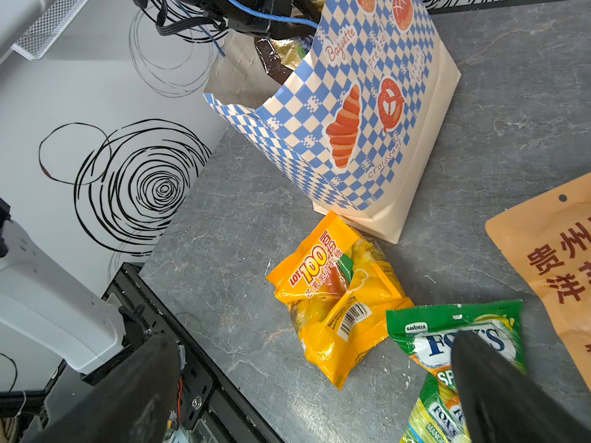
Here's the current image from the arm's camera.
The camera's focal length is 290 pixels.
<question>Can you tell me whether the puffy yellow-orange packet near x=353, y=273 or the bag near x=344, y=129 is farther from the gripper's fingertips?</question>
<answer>the puffy yellow-orange packet</answer>
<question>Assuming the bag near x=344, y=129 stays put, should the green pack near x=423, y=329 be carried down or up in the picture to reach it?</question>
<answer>up</answer>
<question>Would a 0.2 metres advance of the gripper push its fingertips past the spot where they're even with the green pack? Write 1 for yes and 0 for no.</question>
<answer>1</answer>
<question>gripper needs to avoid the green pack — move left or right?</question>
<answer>left</answer>
